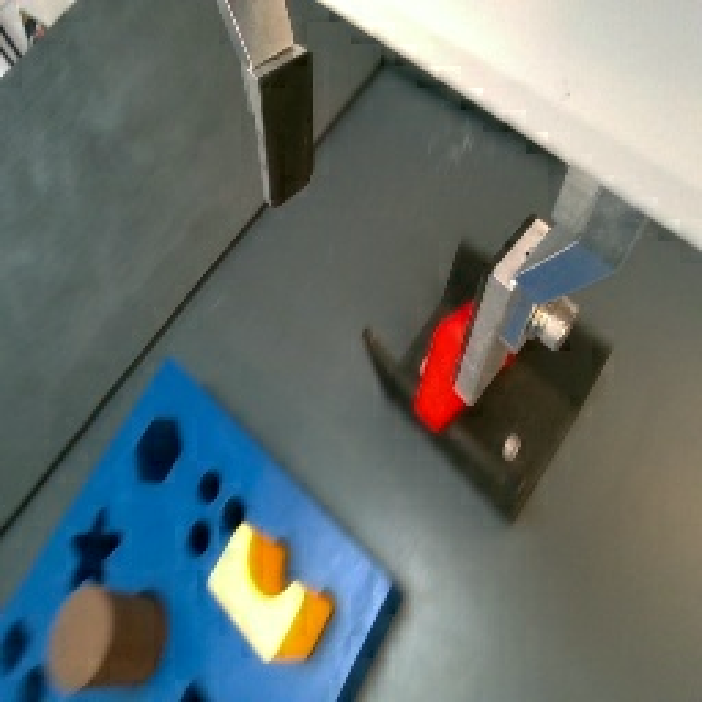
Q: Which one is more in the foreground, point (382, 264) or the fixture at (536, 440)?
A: The fixture at (536, 440).
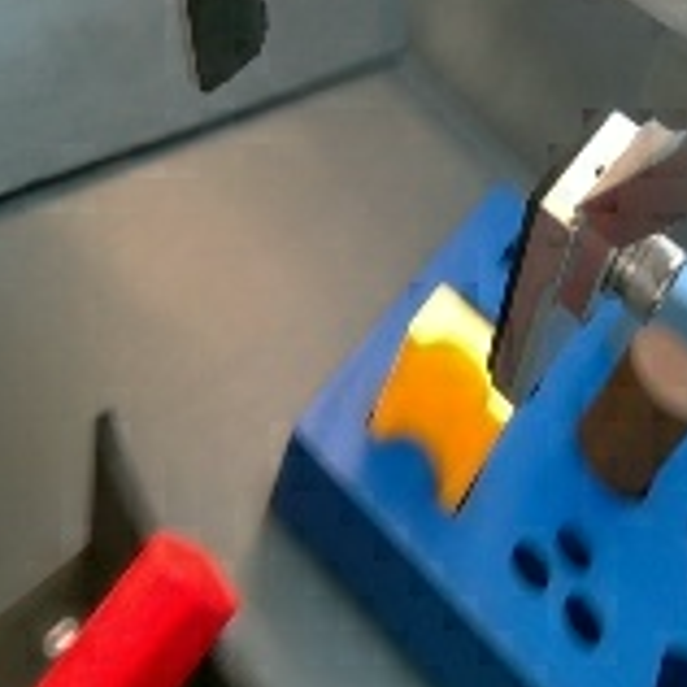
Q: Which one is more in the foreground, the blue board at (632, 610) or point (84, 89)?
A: The blue board at (632, 610).
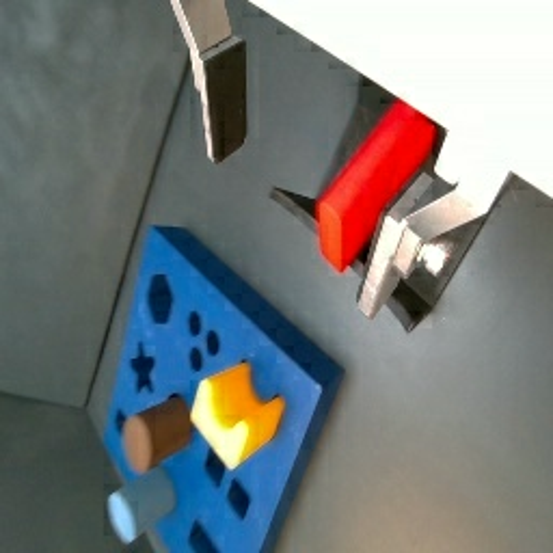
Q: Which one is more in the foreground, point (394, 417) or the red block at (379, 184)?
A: The red block at (379, 184).
